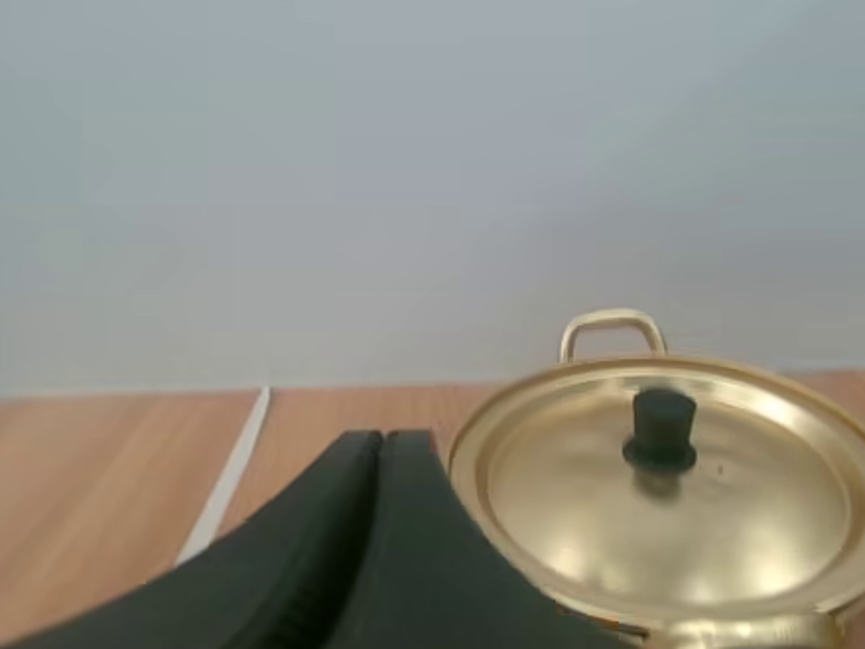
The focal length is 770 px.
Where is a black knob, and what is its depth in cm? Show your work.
Position in the image: (659, 425)
Endpoints: (659, 470), (662, 387)
Apparent span = sqrt((662 - 659)**2 + (470 - 387)**2) = 83 px
True span ~ 3.1 cm
Distance = focal length * true span / apparent span = 770 * 3.1 / 83 = 28.8 cm
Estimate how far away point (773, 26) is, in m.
0.42
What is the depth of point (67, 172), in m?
0.47
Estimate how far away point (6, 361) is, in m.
0.52
